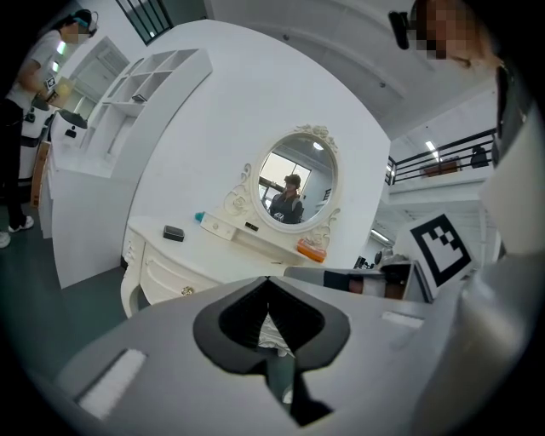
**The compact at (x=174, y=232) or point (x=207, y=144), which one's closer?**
compact at (x=174, y=232)

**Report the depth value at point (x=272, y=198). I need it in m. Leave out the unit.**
0.749

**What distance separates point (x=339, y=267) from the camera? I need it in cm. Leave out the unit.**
77.1

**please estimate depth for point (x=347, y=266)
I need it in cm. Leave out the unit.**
78.5

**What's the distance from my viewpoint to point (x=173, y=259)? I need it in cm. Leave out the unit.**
28.3

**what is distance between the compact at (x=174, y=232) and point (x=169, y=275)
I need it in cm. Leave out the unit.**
13.2

